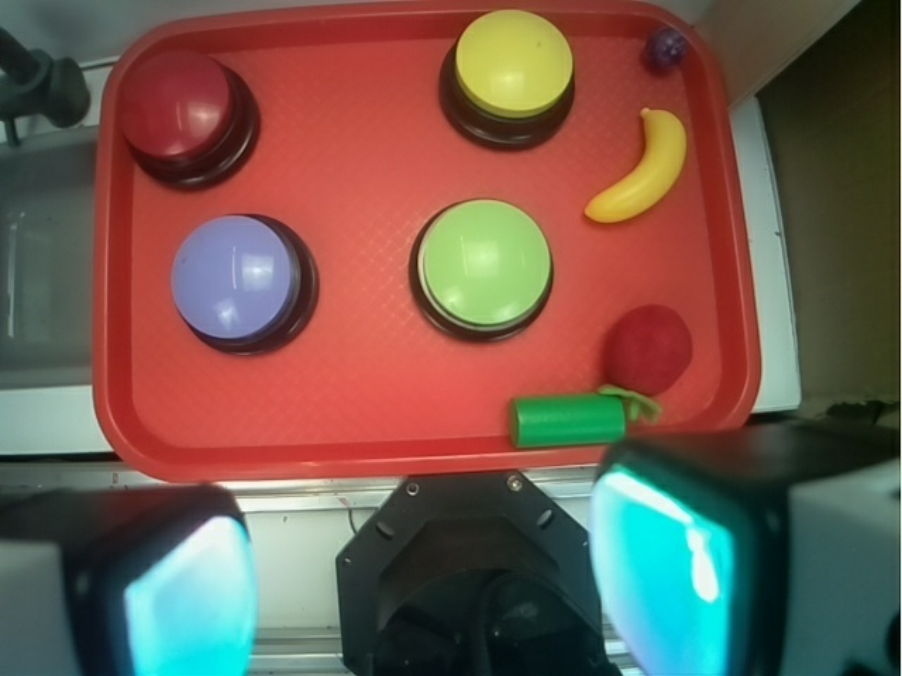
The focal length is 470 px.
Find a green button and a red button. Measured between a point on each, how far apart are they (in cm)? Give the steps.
Green button: pixel (485, 262), depth ≈ 25.6 cm
Red button: pixel (179, 104), depth ≈ 26.7 cm
Gap across the image ≈ 20.6 cm
Depth gap = 26.7 - 25.6 = 1.1 cm
Straight-line distance = sqrt(gap across the image^2 + depth gap^2) = sqrt(20.6^2 + 1.1^2) = 20.6 cm
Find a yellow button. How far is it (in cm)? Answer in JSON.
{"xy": [512, 64], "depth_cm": 27.0}
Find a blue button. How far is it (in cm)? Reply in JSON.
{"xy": [237, 279], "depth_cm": 25.6}
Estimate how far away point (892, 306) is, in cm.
22.8
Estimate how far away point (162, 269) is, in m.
0.293
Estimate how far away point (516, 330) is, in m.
0.276
